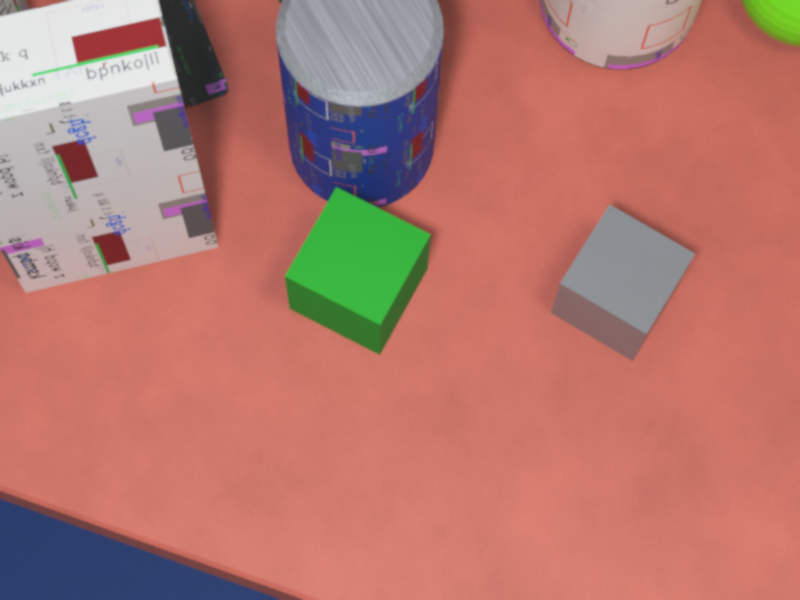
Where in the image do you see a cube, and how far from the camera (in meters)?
[357, 270], 0.759 meters

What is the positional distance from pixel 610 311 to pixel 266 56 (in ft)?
0.678

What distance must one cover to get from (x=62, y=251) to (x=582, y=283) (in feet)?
0.722

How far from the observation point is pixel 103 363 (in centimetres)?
79.2

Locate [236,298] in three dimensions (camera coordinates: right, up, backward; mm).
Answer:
(-72, 1, -802)

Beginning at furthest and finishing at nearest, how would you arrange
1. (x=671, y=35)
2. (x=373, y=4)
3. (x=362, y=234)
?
1. (x=671, y=35)
2. (x=362, y=234)
3. (x=373, y=4)

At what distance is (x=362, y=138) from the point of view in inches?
28.90

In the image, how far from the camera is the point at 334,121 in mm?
722

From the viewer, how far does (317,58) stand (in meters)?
0.705

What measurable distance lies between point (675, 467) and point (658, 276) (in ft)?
0.278

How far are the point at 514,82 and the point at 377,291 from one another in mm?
140

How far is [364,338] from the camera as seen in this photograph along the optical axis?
0.783 metres

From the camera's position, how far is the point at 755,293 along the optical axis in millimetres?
806

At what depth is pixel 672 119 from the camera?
0.832m

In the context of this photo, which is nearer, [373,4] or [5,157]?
[5,157]

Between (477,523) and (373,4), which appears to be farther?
(477,523)

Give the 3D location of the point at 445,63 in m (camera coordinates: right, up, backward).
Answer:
(0.021, 0.109, -0.839)

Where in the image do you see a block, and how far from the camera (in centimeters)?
(621, 282), 76.3 centimeters

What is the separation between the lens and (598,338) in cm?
79.5
